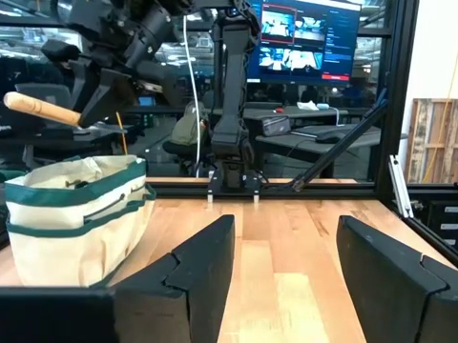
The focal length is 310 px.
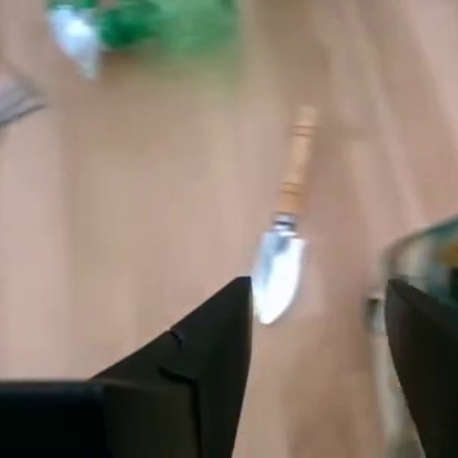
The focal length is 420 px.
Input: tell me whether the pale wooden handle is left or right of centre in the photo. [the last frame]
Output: right
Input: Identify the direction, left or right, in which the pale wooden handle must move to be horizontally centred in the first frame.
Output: right
